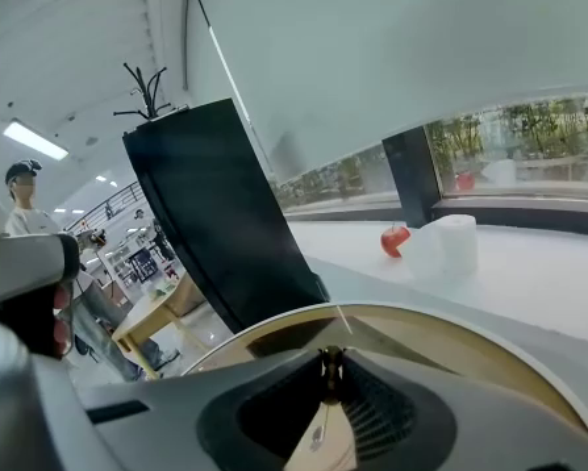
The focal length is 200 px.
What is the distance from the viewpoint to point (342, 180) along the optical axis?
1204 millimetres

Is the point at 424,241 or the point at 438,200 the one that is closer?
the point at 424,241

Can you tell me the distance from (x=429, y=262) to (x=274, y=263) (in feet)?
1.859

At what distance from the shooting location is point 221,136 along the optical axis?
676mm

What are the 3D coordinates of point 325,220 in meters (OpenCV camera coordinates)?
(0.182, -0.090, 1.158)

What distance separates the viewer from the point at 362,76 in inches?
16.52

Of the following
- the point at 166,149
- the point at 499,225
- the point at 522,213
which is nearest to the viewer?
the point at 522,213

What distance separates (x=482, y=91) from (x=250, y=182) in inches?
27.62

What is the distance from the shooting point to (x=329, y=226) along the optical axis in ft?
3.302

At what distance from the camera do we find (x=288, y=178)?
1060 millimetres

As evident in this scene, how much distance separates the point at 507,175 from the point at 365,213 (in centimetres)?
55.1

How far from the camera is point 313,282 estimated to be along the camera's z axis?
86.4cm

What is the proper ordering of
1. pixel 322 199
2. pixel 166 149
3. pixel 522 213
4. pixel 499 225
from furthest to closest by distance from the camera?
pixel 322 199
pixel 166 149
pixel 499 225
pixel 522 213

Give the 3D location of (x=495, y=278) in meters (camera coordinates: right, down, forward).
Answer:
(0.364, 0.073, 0.244)

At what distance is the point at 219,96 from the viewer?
1426mm

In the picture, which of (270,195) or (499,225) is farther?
(270,195)

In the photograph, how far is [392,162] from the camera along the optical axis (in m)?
0.521

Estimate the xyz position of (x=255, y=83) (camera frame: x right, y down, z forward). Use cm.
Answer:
(-21.4, -73.9, 87.8)

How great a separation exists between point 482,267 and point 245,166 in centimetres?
76.4

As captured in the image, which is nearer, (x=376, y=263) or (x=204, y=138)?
(x=376, y=263)

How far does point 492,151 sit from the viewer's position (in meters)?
0.379

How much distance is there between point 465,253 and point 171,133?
0.875 metres

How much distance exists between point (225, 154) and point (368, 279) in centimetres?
62.5
